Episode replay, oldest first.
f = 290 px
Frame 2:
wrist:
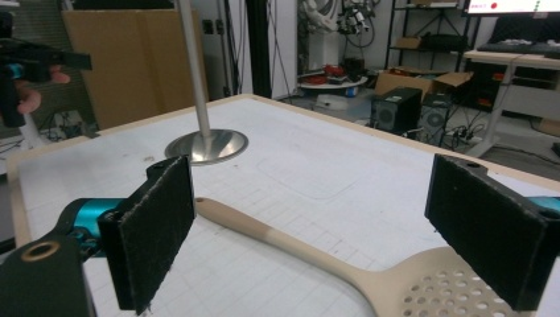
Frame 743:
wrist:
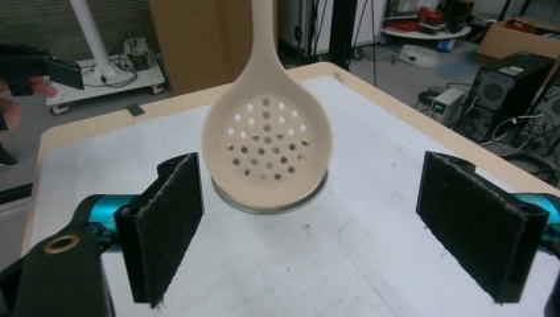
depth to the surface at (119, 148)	0.4 m
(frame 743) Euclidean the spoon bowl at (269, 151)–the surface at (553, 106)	1.6 m
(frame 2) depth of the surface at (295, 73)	2.8 m
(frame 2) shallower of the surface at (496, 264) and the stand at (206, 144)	the surface at (496, 264)
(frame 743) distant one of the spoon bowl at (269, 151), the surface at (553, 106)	the surface at (553, 106)
